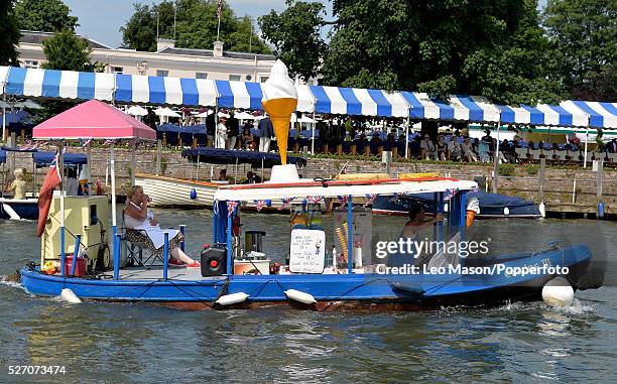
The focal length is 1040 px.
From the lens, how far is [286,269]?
16.9m

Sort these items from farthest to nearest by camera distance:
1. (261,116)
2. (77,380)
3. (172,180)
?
(261,116)
(172,180)
(77,380)

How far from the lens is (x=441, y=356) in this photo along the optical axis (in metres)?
14.8

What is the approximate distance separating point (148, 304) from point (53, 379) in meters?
3.56

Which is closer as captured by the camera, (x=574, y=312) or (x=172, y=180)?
(x=574, y=312)

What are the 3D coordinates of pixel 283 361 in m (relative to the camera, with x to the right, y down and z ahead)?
(-0.34, 2.34, 14.32)

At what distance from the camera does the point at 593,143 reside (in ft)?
193

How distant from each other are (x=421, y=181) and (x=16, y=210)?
1786 cm

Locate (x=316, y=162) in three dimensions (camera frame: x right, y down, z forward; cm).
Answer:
(29, -112, 3969)

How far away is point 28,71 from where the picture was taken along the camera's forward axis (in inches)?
1604

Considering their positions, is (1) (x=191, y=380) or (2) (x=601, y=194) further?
(2) (x=601, y=194)

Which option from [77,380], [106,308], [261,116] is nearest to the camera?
[77,380]

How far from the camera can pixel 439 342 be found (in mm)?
15484

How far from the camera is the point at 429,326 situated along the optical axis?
53.6 ft

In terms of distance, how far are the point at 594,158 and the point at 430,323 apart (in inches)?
1238

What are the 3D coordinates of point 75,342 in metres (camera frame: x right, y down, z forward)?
(-3.41, 2.20, 15.17)

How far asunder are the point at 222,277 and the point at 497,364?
15.2ft

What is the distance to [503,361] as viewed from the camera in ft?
48.2

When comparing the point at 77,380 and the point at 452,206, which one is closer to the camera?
the point at 77,380

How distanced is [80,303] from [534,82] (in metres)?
33.6

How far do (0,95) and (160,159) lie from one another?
9.17 m

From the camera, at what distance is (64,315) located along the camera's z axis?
16.5m

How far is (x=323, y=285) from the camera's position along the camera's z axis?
16.5m
